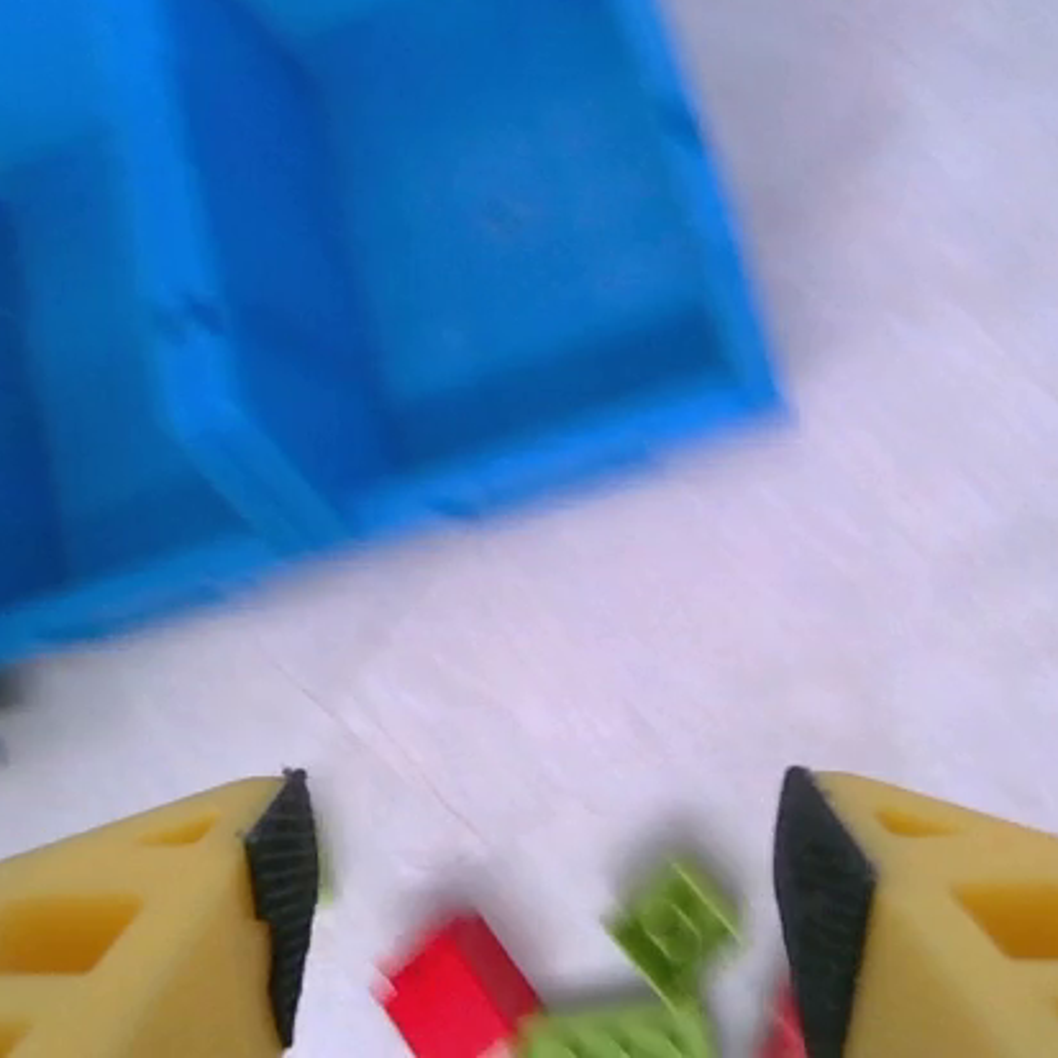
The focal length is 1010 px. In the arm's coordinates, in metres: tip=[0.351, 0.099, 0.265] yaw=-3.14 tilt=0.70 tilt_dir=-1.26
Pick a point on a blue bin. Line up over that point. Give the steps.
Blue bin: pixel (231, 265)
Going straight down, the gripper lands at: (730, 699)
Error right in the image ≈ -0.130 m
Error up in the image ≈ 0.127 m
Image right, in the arm's axes = (cos(yaw), sin(yaw)) = (cos(-3.14), sin(-3.14)) = (-1.000, -0.002)
Image up, in the arm's axes = (-sin(yaw), cos(yaw)) = (0.002, -1.000)
Move = error right × image right + error up × image up = -0.130 × (-1.000, -0.002) + 0.127 × (0.002, -1.000) = (0.130, -0.127) m
Target = tip + move = (0.351, 0.099) + (0.130, -0.127) = (0.481, -0.028) m
Length of the move = √(0.130² + (-0.127)²) = 0.182 m
Lined up to begin with (within 0.02 m)? 0.182 ≥ 0.02, so no
